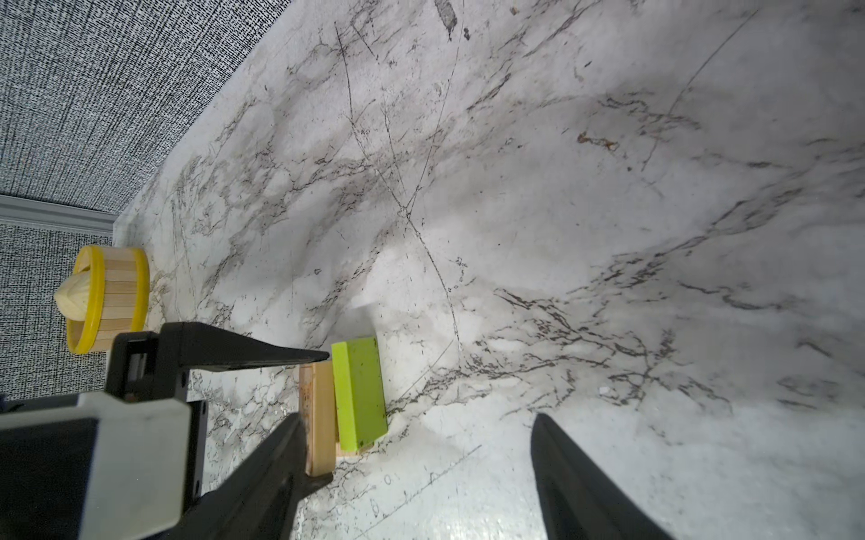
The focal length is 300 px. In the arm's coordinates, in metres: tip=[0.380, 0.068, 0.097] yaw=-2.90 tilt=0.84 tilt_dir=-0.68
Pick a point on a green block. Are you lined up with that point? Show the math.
Green block: at (358, 387)
Spot straight below the gripper: (503, 381)
Gap right in the image ≈ -0.085 m
Gap up in the image ≈ -0.008 m
Image right, in the arm's axes = (cos(yaw), sin(yaw)) = (cos(-2.90), sin(-2.90)) = (-0.971, -0.239)
Image up, in the arm's axes = (-sin(yaw), cos(yaw)) = (0.239, -0.971)
Move = gap right × image right + gap up × image up = -0.085 × (-0.971, -0.239) + (-0.008) × (0.239, -0.971) = (0.081, 0.028) m
New position = tip + move = (0.380, 0.068) + (0.081, 0.028) = (0.461, 0.096) m
Distance to move = √(0.081² + 0.028²) = 0.086 m
Lined up (within 0.02 m)? 0.086 ≥ 0.02, so no
